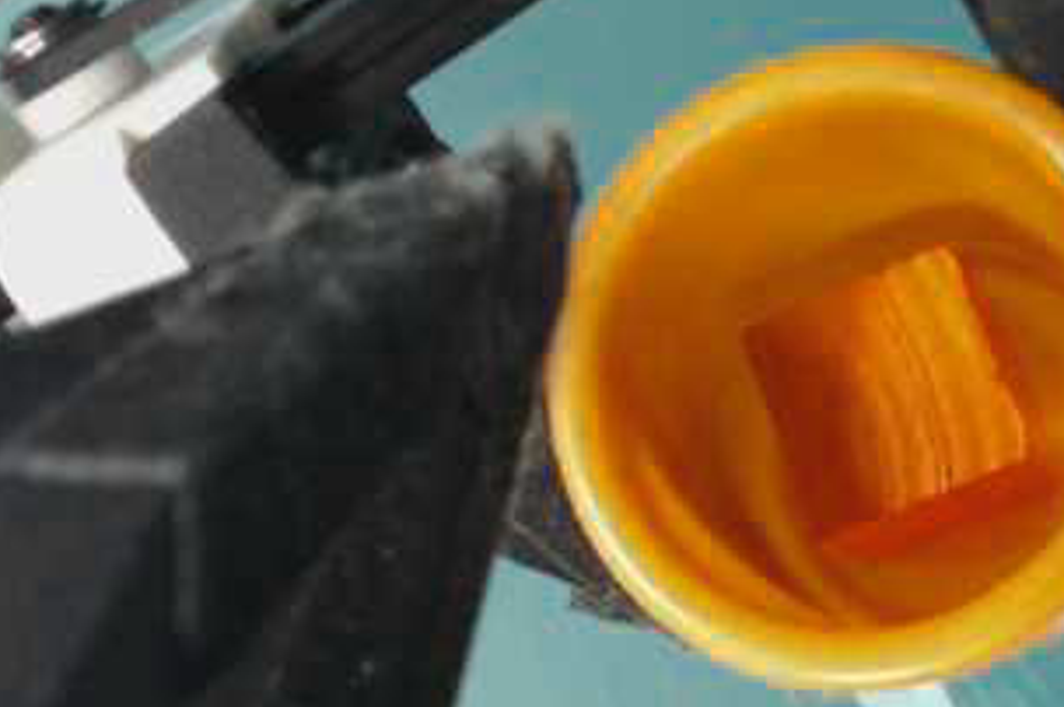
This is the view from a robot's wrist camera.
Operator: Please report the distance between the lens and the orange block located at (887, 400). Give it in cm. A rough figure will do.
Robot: Close to 18 cm.
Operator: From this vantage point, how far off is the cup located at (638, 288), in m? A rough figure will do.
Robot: Depth: 0.17 m.
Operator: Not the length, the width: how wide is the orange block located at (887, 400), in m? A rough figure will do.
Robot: I'd put it at 0.02 m.
